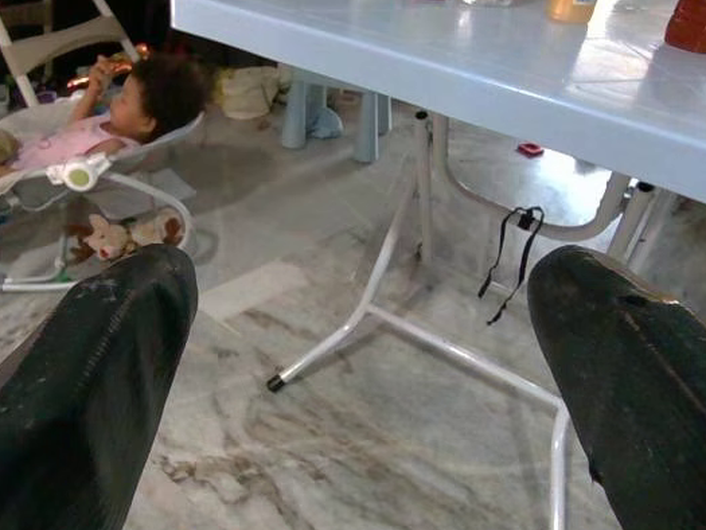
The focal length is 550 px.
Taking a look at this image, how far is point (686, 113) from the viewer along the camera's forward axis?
42.8 centimetres

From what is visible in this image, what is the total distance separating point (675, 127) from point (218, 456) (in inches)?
32.44

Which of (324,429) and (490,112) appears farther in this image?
(324,429)

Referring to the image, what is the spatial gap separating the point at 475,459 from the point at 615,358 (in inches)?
38.45

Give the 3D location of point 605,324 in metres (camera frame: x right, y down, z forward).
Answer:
(0.036, 0.008, 0.079)

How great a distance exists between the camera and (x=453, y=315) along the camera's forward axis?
1250 millimetres

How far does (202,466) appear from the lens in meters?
0.918

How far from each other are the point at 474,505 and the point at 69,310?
0.960m

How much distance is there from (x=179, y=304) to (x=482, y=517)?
936 millimetres

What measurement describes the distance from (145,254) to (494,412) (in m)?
1.053

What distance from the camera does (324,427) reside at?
996mm

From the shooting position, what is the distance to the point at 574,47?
538 millimetres

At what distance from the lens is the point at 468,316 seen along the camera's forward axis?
4.117 ft

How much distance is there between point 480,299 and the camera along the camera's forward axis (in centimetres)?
130.4

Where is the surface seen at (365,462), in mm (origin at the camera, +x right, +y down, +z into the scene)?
(20, 339, 953)

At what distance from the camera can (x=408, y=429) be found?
1.009m

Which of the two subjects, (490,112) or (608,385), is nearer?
(608,385)

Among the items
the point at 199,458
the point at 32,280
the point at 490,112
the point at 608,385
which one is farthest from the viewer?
the point at 32,280

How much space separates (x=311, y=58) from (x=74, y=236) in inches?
37.96

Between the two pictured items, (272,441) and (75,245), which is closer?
(272,441)

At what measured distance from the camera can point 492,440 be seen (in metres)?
1.011

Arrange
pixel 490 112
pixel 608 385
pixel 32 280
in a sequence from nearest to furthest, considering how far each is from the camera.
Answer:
pixel 608 385
pixel 490 112
pixel 32 280

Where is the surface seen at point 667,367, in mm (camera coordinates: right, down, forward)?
(37, 12, 67)
